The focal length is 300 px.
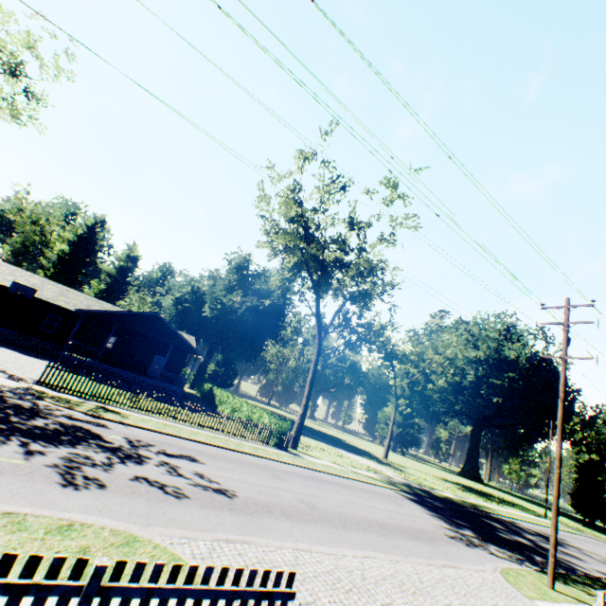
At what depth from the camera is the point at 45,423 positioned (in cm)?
1020

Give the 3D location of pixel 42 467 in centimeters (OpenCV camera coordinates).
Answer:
(-626, 394, 727)

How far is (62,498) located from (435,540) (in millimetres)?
13351

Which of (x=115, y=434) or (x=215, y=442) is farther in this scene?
(x=215, y=442)

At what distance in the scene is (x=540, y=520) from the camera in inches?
1304

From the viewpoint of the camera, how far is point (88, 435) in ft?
34.7

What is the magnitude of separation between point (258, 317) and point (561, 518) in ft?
189

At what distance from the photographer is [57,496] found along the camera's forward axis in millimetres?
6305

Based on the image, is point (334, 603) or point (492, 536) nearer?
point (334, 603)

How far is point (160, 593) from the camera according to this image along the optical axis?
10.6 feet

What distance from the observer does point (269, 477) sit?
13.1 meters

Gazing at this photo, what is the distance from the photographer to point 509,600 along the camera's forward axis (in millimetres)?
8867

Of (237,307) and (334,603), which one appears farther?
(237,307)

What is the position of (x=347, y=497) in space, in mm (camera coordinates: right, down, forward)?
(2143, 9272, 14438)

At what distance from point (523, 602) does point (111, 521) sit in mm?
11808

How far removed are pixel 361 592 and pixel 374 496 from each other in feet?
37.3

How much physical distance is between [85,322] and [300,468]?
25328 mm

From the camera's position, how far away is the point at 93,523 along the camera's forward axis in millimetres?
5648

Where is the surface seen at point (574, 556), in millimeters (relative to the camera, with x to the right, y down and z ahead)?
(17654, 16484, 19719)

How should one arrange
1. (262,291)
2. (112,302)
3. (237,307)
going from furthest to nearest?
1. (112,302)
2. (262,291)
3. (237,307)

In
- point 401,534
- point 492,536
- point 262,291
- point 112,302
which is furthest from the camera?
point 112,302

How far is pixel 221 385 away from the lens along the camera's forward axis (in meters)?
55.8

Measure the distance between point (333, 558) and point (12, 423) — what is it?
33.2 ft
